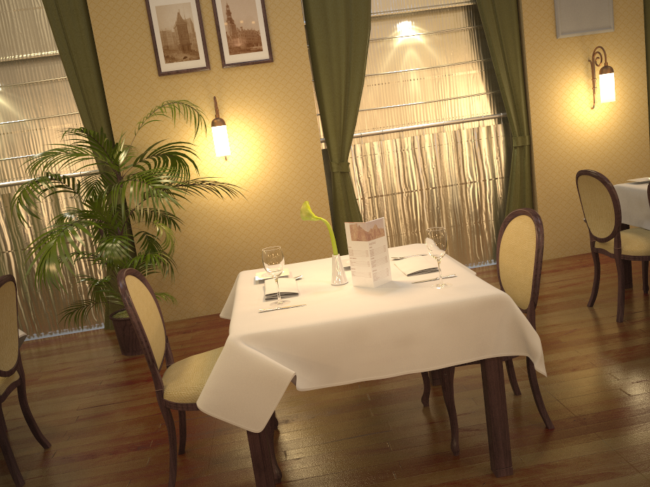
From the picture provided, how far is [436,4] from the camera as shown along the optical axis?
17.2ft

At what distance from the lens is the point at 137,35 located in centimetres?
494

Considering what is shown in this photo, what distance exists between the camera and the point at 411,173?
5.53 metres

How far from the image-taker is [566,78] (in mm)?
5338

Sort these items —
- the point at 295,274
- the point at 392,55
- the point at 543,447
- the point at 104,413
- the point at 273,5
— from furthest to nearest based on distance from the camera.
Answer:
the point at 392,55 > the point at 273,5 > the point at 104,413 > the point at 295,274 > the point at 543,447

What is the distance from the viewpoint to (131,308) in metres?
2.48

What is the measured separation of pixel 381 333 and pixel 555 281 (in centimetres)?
313

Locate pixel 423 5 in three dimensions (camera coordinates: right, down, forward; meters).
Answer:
(0.83, -2.01, 5.24)

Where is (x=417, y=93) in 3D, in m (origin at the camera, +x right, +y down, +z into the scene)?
(0.81, -1.32, 5.46)

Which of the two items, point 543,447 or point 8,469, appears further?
point 8,469

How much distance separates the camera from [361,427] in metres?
2.99

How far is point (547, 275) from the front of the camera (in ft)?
16.7

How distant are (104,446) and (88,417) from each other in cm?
45

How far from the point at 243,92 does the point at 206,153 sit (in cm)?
58

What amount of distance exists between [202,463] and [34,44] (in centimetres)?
378

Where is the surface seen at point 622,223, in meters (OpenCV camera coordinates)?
(2.11, -0.14, 4.39)

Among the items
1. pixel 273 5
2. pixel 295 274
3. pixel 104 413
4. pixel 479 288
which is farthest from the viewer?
pixel 273 5

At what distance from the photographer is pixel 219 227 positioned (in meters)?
5.25

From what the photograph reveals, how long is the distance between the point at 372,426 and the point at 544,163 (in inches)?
133

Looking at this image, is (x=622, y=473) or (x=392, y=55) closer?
(x=622, y=473)

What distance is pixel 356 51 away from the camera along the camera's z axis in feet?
16.9

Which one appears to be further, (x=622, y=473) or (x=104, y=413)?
(x=104, y=413)

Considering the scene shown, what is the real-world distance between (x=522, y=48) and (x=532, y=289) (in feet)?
11.1
